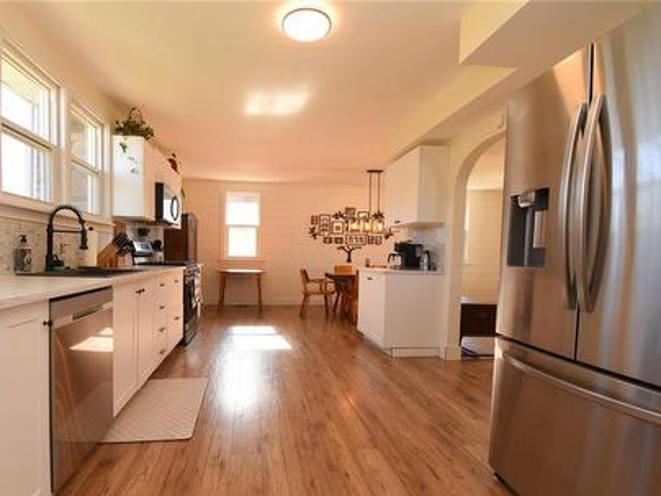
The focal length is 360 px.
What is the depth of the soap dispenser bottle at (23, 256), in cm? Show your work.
Edges: (24, 234), (21, 273)
True size ≈ 24.1 cm
Size in pixels = sqrt((24 - 21)^2 + (273 - 234)^2) = 39 px
Depth = focal length * true size / size in pixels = 360 * 24.1 / 39 = 222.5 cm
